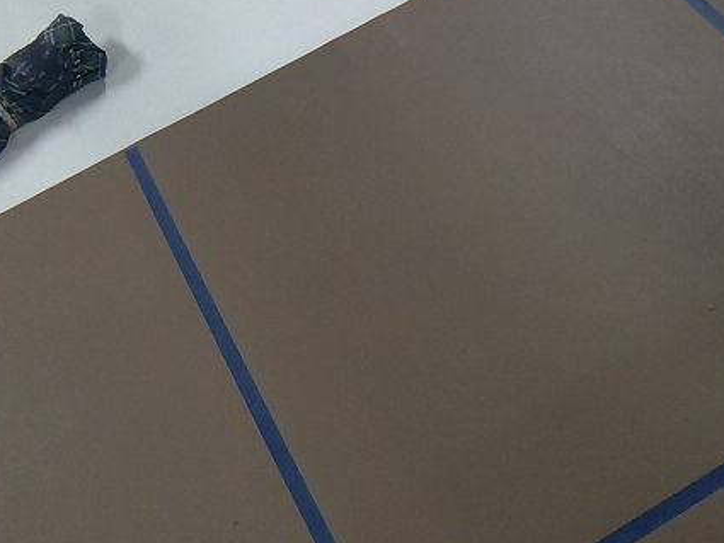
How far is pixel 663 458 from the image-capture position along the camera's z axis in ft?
1.370

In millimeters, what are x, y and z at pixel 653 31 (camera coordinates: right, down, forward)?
(203, -168, 554)

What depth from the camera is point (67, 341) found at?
1.694 feet

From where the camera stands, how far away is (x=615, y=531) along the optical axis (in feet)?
1.328

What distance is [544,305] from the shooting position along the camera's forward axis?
18.58 inches

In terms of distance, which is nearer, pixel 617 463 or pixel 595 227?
pixel 617 463

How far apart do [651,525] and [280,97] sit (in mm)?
379

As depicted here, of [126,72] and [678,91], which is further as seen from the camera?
[126,72]

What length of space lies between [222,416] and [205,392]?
0.065 ft

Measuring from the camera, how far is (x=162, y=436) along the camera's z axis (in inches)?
18.66

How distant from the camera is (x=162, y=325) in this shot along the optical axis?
51.0 cm

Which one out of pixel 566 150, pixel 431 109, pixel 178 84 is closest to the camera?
pixel 566 150

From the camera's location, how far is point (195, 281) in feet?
1.713

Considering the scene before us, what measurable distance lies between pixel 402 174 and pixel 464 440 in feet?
0.615

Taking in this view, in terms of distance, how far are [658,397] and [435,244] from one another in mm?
163

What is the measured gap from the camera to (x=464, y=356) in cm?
46.5

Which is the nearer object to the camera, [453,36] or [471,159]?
[471,159]

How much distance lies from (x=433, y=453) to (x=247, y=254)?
0.598ft

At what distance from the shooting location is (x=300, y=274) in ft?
1.675

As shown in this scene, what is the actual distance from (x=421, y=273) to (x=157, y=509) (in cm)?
21.0

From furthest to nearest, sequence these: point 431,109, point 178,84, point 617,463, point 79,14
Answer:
point 79,14
point 178,84
point 431,109
point 617,463

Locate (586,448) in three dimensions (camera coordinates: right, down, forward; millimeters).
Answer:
(123, 97, 428)

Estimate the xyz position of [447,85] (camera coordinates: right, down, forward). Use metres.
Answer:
(0.060, -0.131, 0.563)
